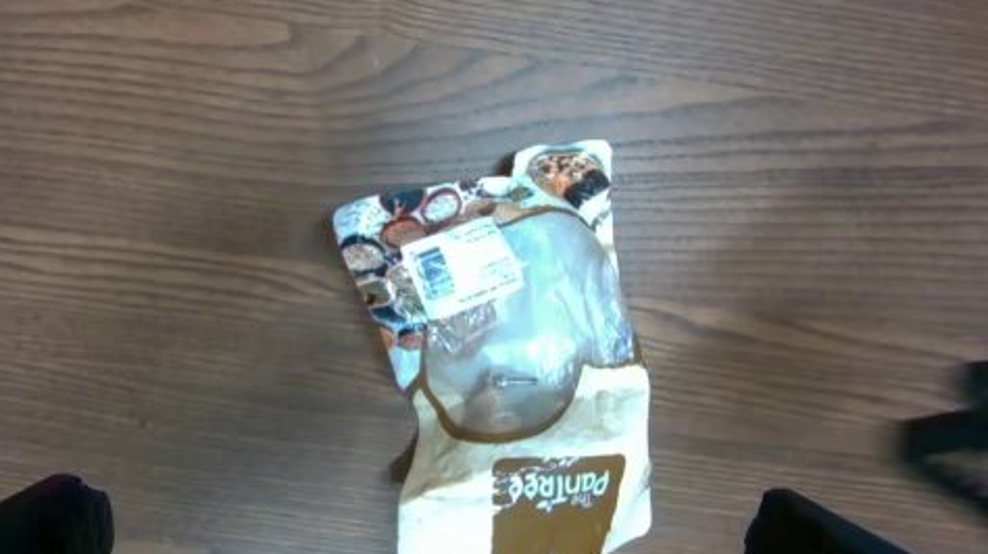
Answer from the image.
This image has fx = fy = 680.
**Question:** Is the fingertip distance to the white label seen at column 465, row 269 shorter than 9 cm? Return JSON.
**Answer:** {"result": false}

